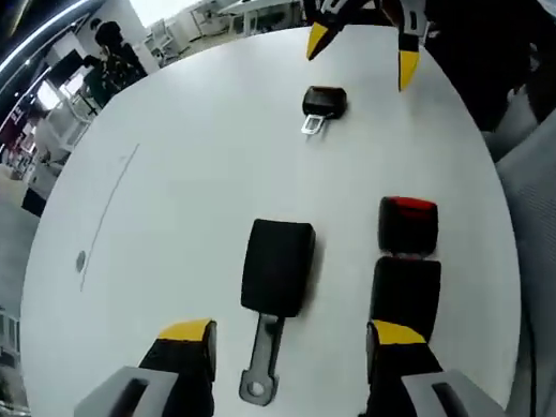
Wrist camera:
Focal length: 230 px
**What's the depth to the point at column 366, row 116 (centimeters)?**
26.3 cm

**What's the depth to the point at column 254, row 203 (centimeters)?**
24.2 cm

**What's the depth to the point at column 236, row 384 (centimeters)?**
15.7 cm

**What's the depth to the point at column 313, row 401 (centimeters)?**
13.6 cm

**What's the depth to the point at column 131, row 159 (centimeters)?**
37.4 cm

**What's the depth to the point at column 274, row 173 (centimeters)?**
25.4 cm

